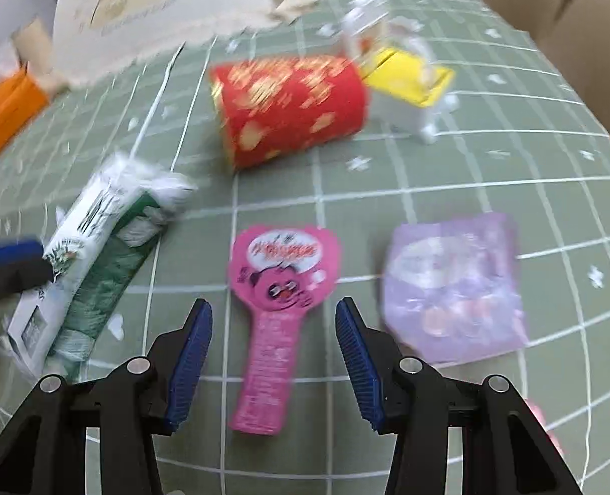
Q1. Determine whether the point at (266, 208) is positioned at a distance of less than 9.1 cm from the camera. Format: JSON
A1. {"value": false}

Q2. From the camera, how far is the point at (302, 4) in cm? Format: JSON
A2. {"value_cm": 30}

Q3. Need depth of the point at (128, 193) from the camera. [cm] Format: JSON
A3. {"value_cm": 15}

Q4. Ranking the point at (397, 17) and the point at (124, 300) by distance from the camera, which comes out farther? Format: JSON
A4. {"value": "point at (397, 17)"}

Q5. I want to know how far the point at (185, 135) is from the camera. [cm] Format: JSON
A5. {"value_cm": 22}

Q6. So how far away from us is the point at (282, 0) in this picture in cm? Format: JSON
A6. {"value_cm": 30}

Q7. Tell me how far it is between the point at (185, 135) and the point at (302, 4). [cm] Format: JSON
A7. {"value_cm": 25}

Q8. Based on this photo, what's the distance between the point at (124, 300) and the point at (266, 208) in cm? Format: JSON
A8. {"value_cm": 10}

